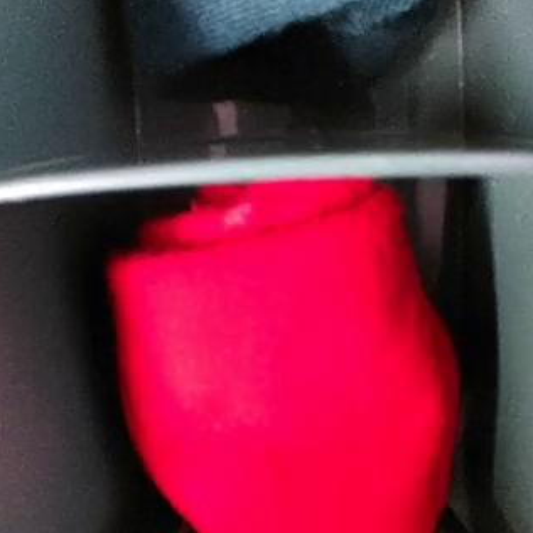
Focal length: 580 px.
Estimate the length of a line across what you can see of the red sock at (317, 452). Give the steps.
Actual size ≈ 3.7 cm
Edge pixels: (149, 473), (456, 436)
Size in the image = √((456 - 149)² + (473 - 436)²) = 309 px
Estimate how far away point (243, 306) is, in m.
0.06
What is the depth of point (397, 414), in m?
0.06
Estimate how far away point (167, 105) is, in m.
0.10
